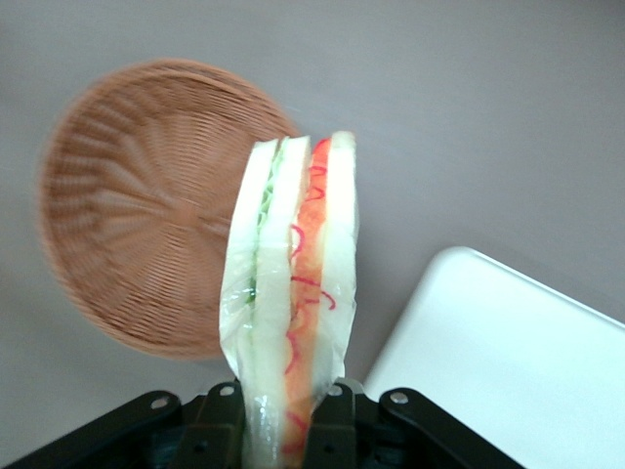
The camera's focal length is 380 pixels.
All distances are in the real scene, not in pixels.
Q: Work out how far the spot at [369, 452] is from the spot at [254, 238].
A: Approximately 7.9 cm.
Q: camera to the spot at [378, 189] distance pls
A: About 40.4 cm.
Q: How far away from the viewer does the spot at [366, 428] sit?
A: The depth is 10.6 cm.
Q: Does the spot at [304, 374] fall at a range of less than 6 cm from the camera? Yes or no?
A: no
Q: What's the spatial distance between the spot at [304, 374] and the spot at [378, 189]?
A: approx 31.2 cm
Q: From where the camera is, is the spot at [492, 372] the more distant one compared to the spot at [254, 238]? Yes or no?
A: yes
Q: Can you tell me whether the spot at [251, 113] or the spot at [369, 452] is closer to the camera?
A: That would be the spot at [369, 452].
